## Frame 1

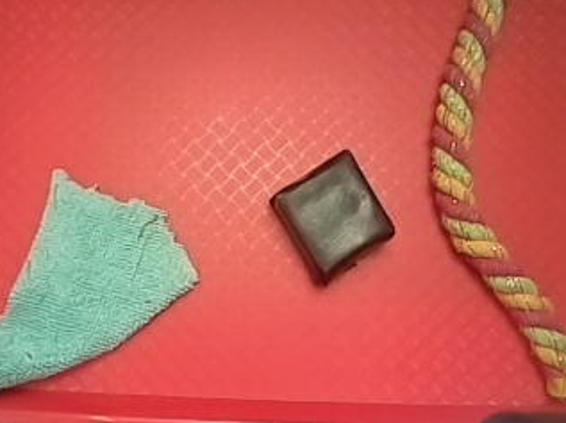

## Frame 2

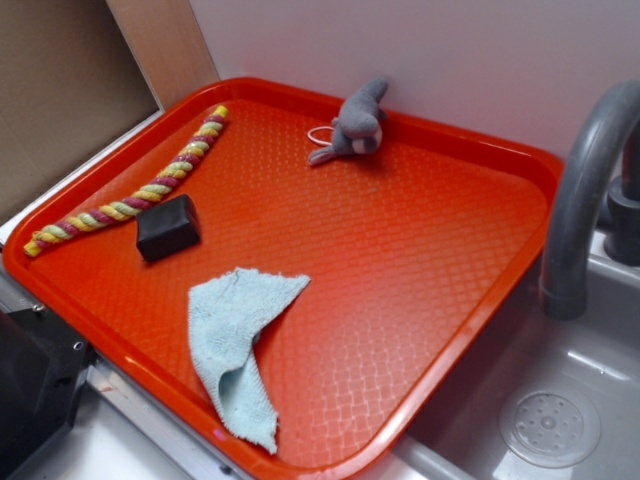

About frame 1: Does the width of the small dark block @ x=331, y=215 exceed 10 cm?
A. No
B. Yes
A. No
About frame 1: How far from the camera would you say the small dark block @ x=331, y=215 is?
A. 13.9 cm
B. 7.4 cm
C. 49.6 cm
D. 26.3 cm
D. 26.3 cm
